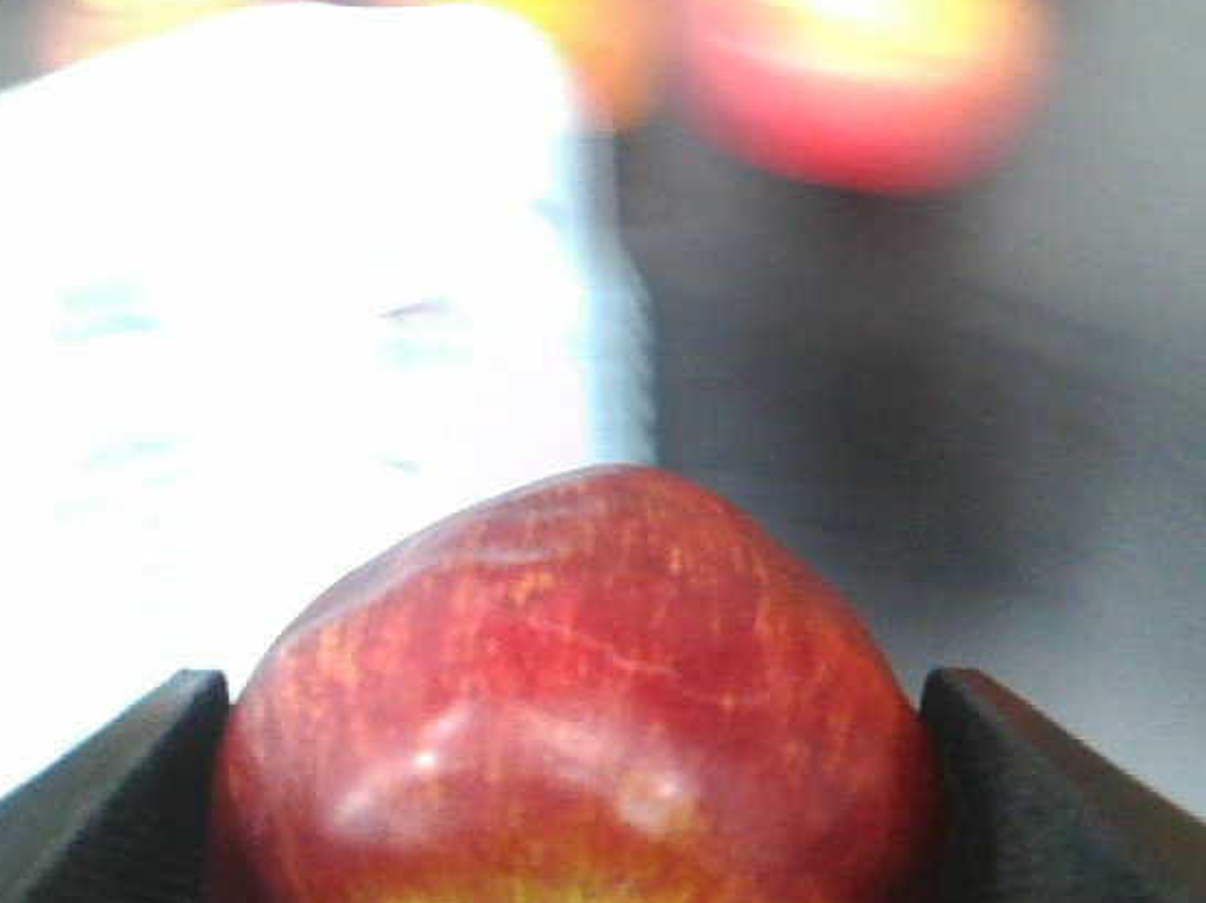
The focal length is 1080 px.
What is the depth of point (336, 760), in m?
0.098
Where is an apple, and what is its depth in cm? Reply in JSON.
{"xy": [581, 768], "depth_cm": 9.2}
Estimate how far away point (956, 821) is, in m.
0.110
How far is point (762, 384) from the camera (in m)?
0.358
